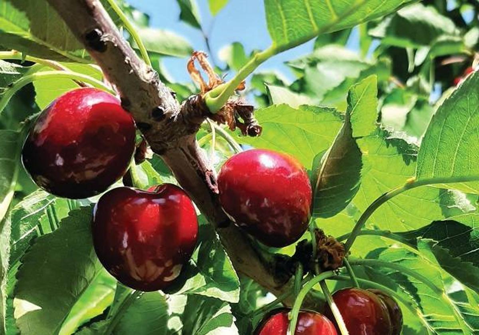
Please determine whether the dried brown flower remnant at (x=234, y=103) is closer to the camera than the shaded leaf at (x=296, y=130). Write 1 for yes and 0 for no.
1
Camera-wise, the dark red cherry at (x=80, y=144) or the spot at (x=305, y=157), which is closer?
dark red cherry at (x=80, y=144)
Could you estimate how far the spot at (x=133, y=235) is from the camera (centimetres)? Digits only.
24.0
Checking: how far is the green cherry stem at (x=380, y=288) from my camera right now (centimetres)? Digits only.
26.9
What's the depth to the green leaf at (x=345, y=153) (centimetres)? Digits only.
25.2
